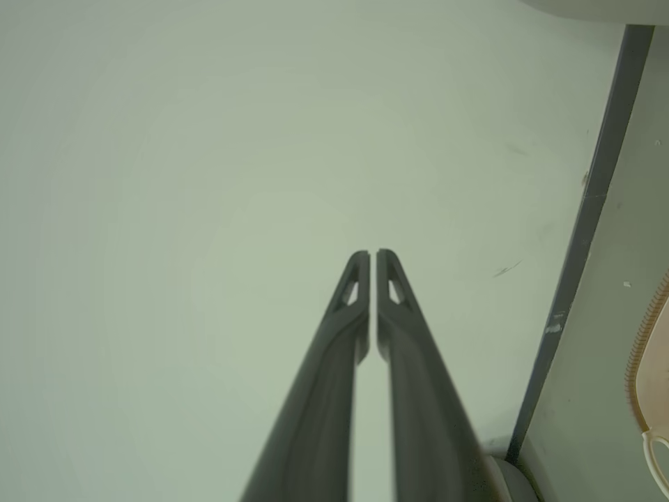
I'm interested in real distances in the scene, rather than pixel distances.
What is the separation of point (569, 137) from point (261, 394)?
0.83 meters

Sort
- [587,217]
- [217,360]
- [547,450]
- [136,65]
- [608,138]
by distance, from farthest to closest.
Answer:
[547,450]
[217,360]
[587,217]
[608,138]
[136,65]

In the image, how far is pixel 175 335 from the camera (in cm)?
71.8

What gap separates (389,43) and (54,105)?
447 mm

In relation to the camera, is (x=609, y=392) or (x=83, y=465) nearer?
(x=609, y=392)

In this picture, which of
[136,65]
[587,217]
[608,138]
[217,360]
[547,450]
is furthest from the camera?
[547,450]

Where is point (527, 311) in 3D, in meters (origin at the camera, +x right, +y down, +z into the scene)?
(0.433, 0.135, 0.746)

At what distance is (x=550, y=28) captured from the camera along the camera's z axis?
1.431 ft

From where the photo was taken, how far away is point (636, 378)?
0.39m

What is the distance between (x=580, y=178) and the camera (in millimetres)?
565

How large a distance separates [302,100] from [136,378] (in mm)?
698

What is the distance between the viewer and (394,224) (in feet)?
1.99

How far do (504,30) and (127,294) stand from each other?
74.0 cm

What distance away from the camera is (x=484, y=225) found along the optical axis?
615 mm

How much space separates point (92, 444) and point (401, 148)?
1.08m

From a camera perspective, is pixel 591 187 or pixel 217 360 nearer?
pixel 591 187

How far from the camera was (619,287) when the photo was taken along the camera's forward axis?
0.58 metres

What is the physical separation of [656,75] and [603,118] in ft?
0.27

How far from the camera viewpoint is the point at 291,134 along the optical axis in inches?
20.03

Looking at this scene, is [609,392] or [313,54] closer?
[313,54]

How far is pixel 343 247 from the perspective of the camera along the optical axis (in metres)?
0.63

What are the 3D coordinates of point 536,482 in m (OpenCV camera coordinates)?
(0.612, 0.703, 0.994)

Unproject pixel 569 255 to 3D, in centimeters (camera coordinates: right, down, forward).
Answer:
(47.2, 0.9, 65.9)
